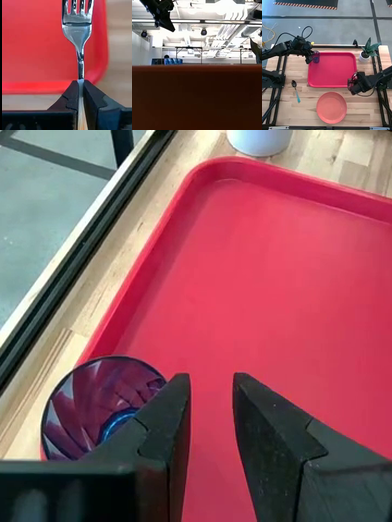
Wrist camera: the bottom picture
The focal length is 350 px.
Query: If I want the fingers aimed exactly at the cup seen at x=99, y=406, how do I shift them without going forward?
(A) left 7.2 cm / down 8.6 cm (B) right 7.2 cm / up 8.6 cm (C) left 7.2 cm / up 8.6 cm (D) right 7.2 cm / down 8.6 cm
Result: A
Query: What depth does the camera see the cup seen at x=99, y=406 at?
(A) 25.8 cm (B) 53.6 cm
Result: A
